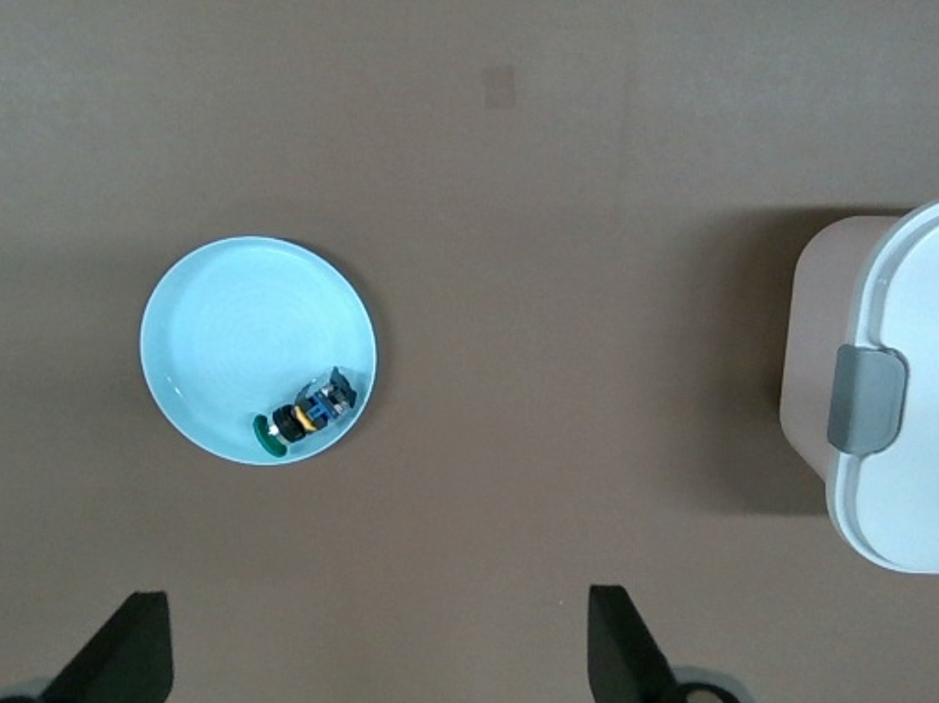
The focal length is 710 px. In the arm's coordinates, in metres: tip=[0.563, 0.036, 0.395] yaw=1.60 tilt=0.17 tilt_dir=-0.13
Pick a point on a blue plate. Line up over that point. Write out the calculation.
Blue plate: at (253, 315)
Where the gripper would land: (428, 284)
Offset right in the picture: about -0.139 m
Offset up in the picture: about -0.022 m
Picture right, in the arm's axes = (cos(yaw), sin(yaw)) = (cos(1.60), sin(1.60)) = (-0.029, 1.000)
Picture up, in the arm's axes = (-sin(yaw), cos(yaw)) = (-1.000, -0.029)
Move = offset right * picture right + offset up * picture up = -0.139 * (-0.029, 1.000) + (-0.022) * (-1.000, -0.029) = (0.026, -0.138) m
Target = tip + move = (0.563, 0.036) + (0.026, -0.138) = (0.589, -0.102) m
Distance to move = sqrt(0.026^2 + (-0.138)^2) = 0.140 m
Lined up before the move (within 0.02 m)? 0.140 >= 0.02, so no
